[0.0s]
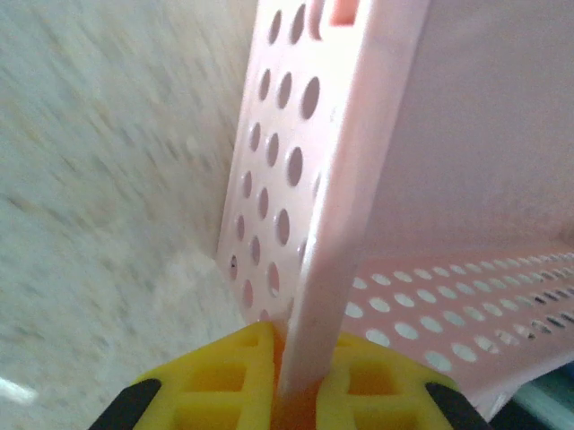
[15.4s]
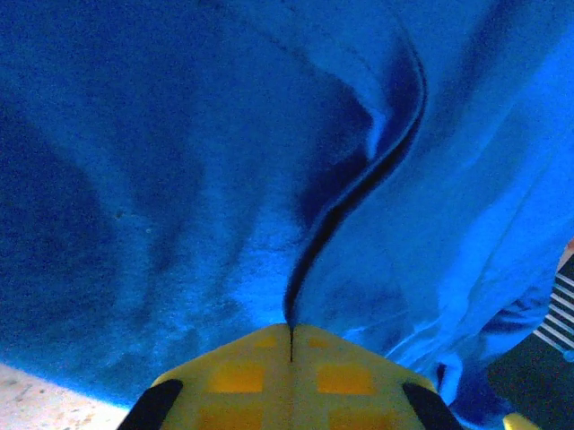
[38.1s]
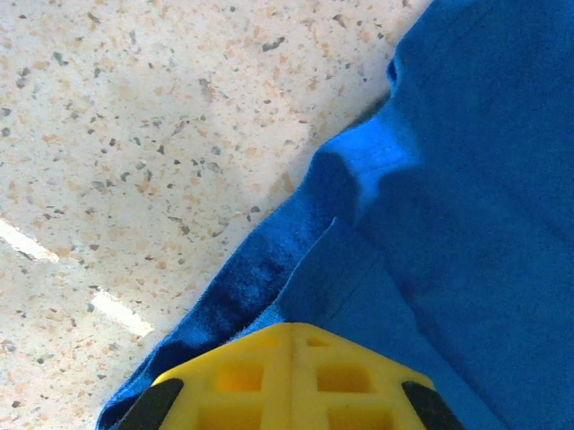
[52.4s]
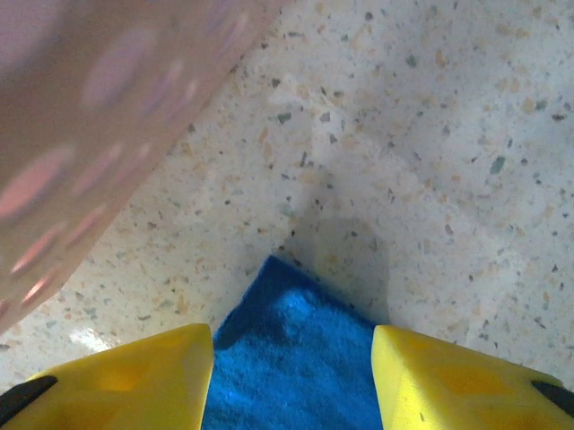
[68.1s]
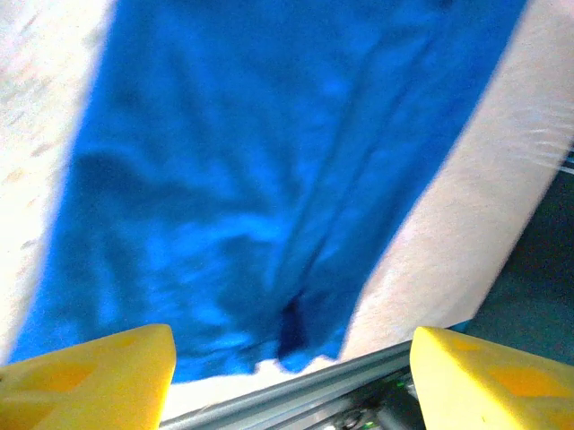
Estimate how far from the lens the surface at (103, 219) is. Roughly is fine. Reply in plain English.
The z-distance from the camera to the surface at (103, 219) is 5 in.
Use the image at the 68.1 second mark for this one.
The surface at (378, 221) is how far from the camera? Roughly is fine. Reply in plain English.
The scene depth at the surface at (378, 221) is 10 in.
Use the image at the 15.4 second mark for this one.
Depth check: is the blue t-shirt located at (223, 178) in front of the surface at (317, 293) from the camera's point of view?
yes
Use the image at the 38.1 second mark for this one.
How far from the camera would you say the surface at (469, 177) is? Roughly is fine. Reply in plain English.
The z-distance from the camera to the surface at (469, 177) is 6 in.
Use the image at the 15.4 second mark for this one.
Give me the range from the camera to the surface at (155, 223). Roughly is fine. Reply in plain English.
The distance from the camera to the surface at (155, 223) is 3 in.
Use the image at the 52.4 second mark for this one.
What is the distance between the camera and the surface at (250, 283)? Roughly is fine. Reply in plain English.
The estimated depth of the surface at (250, 283) from the camera is 4 in.
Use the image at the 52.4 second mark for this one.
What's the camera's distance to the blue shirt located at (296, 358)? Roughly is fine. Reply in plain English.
The depth of the blue shirt located at (296, 358) is 4 in.
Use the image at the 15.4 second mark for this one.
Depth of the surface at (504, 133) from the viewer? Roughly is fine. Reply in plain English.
Seen from the camera, the surface at (504, 133) lies at a depth of 6 in.
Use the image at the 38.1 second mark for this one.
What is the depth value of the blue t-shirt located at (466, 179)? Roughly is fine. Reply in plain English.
The blue t-shirt located at (466, 179) is at a depth of 6 in.
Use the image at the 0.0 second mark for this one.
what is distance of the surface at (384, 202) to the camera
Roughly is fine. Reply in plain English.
The estimated depth of the surface at (384, 202) from the camera is 6 in.
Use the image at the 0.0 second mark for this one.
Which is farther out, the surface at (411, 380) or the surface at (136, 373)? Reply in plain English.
Given the surface at (411, 380) and the surface at (136, 373), the farther one from the lens is the surface at (136, 373).
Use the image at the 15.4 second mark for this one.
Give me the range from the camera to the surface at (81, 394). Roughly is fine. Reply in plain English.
From the lens, the surface at (81, 394) is about 4 in away.
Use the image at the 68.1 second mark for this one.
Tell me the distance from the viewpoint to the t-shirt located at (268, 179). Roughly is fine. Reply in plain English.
The distance from the camera to the t-shirt located at (268, 179) is 7 in.
